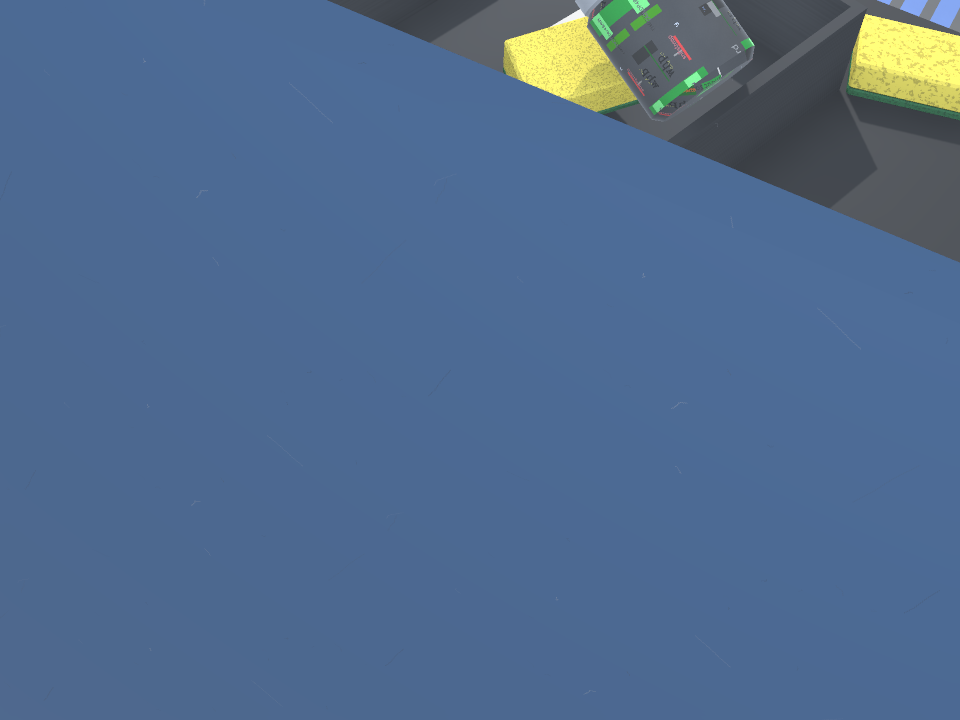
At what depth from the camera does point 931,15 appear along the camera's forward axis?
268.8 cm

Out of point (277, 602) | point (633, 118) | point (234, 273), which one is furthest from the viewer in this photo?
point (633, 118)

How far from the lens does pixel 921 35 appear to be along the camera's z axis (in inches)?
55.87

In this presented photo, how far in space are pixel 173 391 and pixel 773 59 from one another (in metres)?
0.87

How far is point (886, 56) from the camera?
1.40 meters

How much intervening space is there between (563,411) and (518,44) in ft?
2.60

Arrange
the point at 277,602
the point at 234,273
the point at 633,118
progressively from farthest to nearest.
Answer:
the point at 633,118
the point at 277,602
the point at 234,273

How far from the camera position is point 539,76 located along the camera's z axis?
4.300 feet

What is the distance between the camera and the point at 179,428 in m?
0.65

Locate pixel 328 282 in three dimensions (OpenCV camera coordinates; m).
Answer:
(-0.044, -0.022, 0.567)

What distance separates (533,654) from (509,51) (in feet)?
2.41

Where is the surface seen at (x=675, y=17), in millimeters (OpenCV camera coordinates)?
(123, -215, 1237)

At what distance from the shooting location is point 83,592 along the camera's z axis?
75.7cm

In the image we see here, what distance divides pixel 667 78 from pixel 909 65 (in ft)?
0.79

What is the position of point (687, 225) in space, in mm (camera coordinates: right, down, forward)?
(52, -33, 490)

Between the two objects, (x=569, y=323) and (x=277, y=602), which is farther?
(x=277, y=602)

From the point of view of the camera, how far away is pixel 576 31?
1.32 m

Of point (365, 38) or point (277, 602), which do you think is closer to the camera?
point (365, 38)

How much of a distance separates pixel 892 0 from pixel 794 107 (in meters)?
1.42

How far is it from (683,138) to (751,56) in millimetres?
72

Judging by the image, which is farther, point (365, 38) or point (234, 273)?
point (234, 273)

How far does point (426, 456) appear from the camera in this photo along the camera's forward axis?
602 millimetres

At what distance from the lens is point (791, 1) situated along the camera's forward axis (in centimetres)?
139.2
